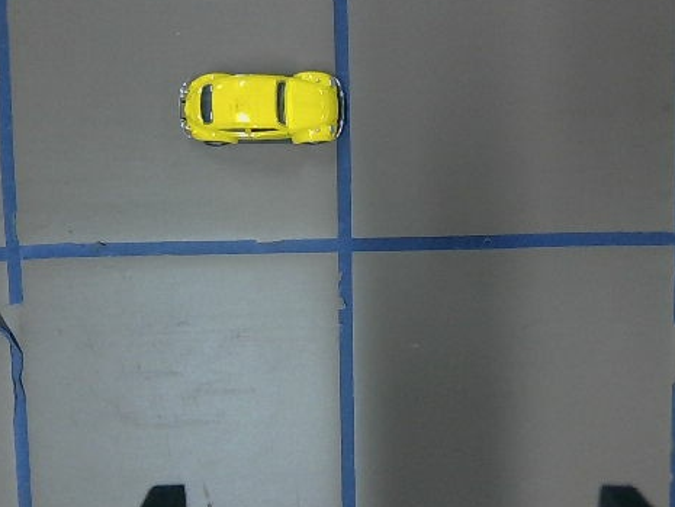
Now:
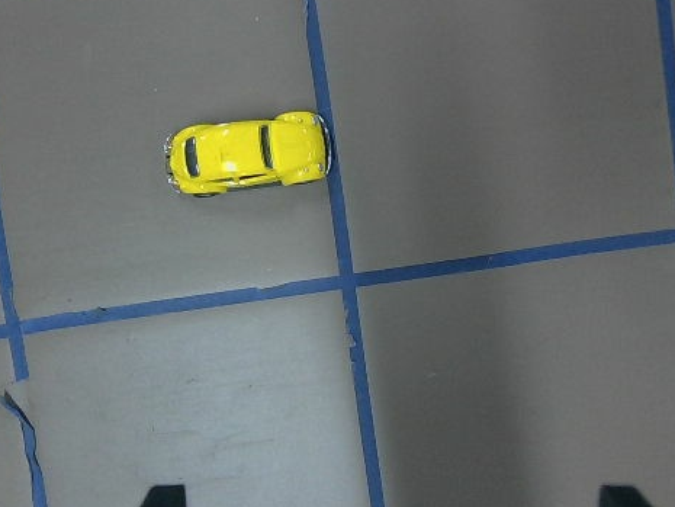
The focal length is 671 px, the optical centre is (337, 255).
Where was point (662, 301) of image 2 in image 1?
[647, 300]
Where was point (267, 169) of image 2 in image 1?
[280, 124]
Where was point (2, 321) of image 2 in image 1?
[2, 244]
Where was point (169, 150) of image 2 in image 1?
[185, 95]
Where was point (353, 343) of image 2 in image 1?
[343, 306]
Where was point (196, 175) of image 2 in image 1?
[209, 122]
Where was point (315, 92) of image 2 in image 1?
[335, 54]
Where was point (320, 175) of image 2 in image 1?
[330, 137]
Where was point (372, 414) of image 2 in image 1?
[353, 377]
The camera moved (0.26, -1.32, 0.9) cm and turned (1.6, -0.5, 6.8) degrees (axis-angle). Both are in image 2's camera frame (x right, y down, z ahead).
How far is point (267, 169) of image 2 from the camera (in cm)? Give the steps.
In image 1: (280, 124)
Lens distortion: small
Without the rotation = (280, 124) rotated by (-1.6, 0.5, -6.8) degrees = (272, 151)
Disparity in y = 151 - 169 = -18 px
Pixels from centre = 151 - 255 = -104 px
Depth = (focal length * move down - pixels from centre * move ahead) / disparity = (671 * (-1.32) - (-104) * 0.9) / (-18) = (-885.72 - (-93.6)) / (-18) = -792.12 / (-18) = 44.0 cm
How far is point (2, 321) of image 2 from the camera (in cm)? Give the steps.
In image 1: (2, 244)
Lens distortion: small
Without the rotation = (2, 244) rotated by (-1.6, 0.5, -6.8) degrees = (11, 302)
Disparity in y = 302 - 321 = -19 px
Pixels from centre = 302 - 255 = 47 px
Depth = (focal length * move down - pixels from centre * move ahead) / disparity = (671 * (-1.32) - 47 * 0.9) / (-19) = (-885.72 - 42.3) / (-19) = -928.02 / (-19) = 48.8 cm
